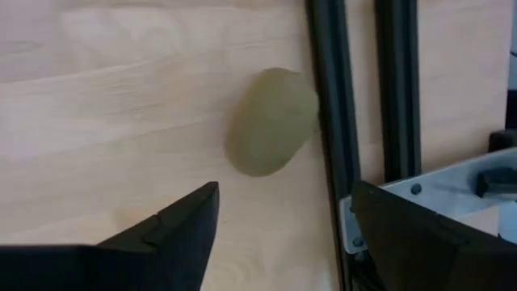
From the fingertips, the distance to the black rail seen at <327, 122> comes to 11 cm.
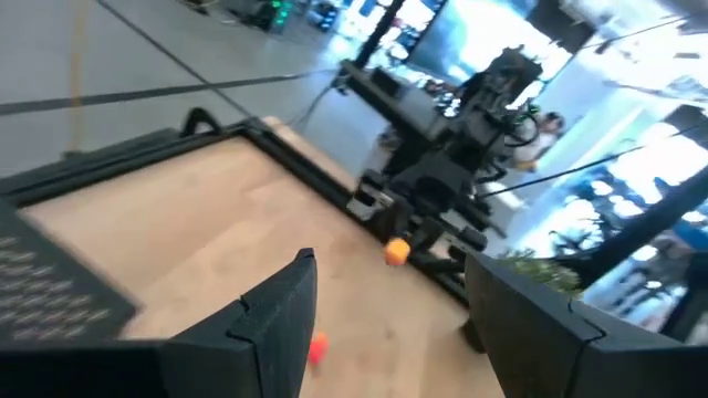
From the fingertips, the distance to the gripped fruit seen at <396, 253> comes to 31 cm.
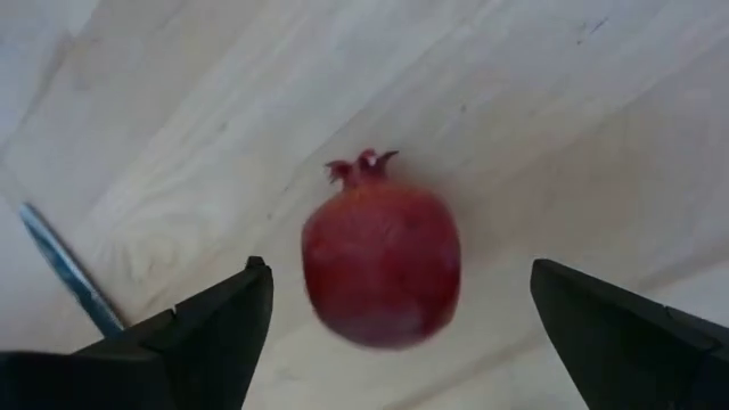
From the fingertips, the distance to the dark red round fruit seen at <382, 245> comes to 2 cm.
